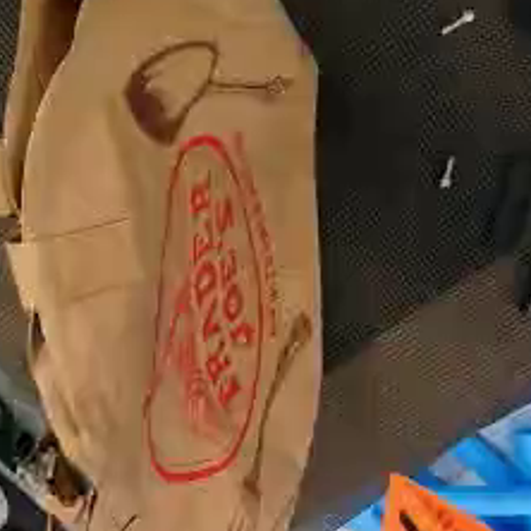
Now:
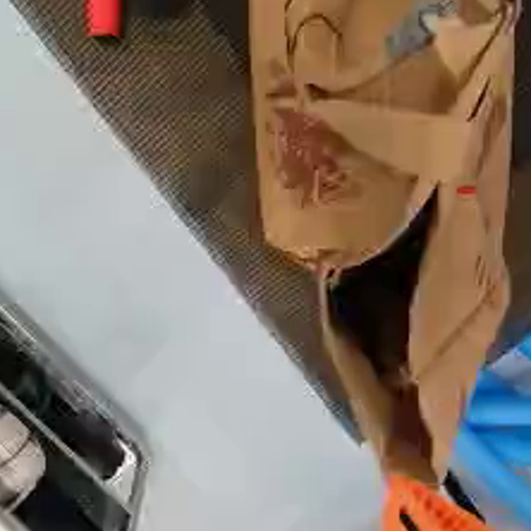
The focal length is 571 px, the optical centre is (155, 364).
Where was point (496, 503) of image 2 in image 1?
out of view
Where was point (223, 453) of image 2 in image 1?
hidden
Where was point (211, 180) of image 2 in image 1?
hidden
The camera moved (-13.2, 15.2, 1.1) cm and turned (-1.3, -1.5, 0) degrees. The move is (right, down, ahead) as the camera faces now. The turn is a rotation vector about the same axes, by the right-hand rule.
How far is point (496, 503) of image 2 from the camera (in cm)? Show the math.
In image 1: out of view, so can't triangulate
Estimated depth ≈ 128.3 cm
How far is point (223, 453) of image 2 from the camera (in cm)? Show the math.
In image 1: hidden, so can't triangulate
Estimated depth ≈ 132.2 cm
